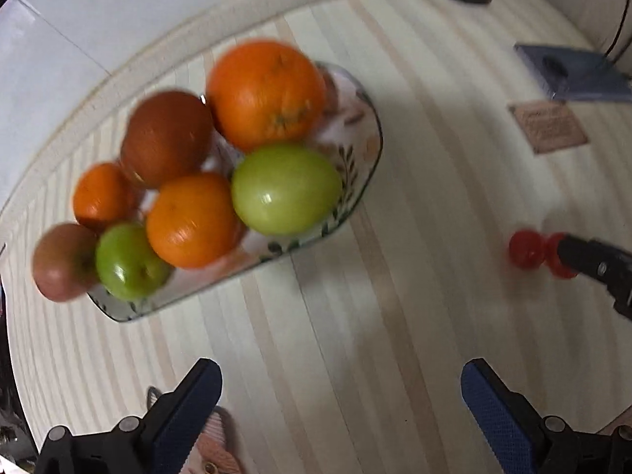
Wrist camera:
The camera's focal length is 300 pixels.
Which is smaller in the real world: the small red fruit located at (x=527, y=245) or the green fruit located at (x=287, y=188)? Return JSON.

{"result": "small red fruit"}

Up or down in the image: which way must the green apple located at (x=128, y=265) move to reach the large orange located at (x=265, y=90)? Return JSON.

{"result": "up"}

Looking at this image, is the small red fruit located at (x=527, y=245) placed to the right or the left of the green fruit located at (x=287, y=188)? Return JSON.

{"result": "right"}

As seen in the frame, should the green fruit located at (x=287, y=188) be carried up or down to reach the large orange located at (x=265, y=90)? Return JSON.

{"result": "up"}

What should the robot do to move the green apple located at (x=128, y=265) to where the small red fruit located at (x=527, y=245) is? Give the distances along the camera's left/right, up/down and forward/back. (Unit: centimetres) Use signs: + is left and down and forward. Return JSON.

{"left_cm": -25.2, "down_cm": -1.2, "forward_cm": 0.0}

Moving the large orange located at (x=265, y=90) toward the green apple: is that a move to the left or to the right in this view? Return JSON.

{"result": "left"}

